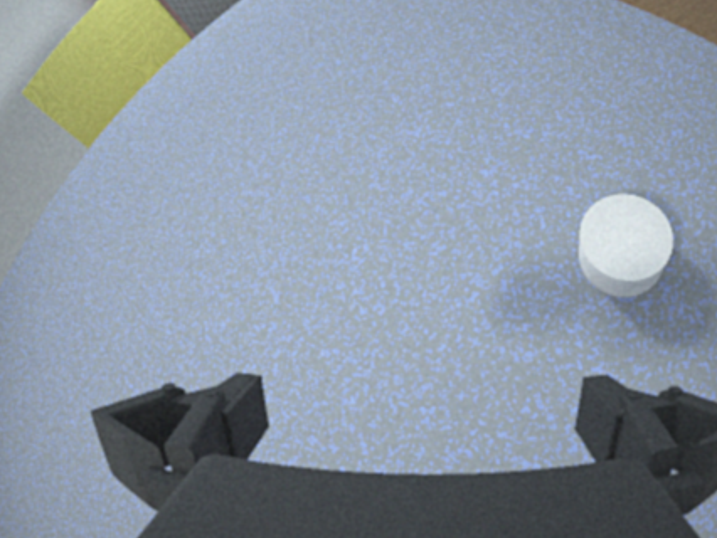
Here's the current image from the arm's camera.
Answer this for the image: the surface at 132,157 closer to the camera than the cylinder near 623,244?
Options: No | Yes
No
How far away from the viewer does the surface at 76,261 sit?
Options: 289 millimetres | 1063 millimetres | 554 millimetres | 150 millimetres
554 millimetres
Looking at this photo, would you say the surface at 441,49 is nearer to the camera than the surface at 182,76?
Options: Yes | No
Yes
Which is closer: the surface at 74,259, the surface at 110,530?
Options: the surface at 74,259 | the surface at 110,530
the surface at 110,530
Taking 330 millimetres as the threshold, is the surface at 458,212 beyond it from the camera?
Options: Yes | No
No
